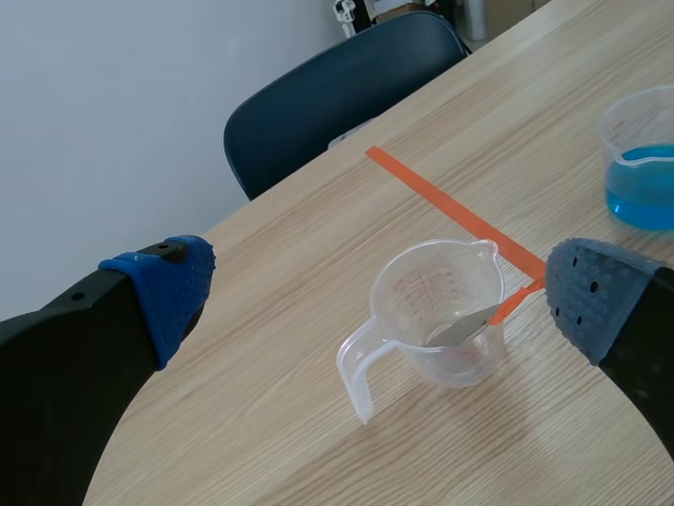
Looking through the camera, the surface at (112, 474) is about 39.5 cm away.
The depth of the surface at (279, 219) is 55.9 cm.
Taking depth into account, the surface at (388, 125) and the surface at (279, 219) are 21.3 cm apart.
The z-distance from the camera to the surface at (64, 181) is 86.0 cm.
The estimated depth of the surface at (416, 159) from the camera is 53.0 cm.
